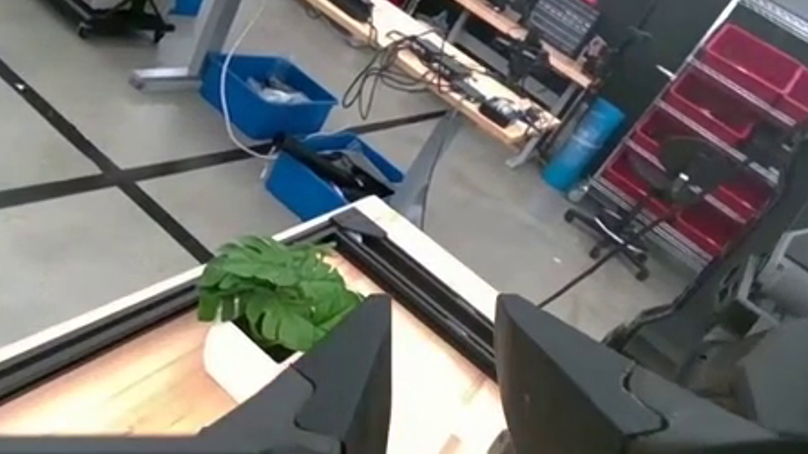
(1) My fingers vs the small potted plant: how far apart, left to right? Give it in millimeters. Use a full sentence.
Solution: With respect to the gripper tips, the lateral displacement of the small potted plant is 97 mm left.
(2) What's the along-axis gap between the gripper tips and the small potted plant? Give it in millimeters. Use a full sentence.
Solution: The remaining forward travel before the fingers are even with the small potted plant is 281 mm.
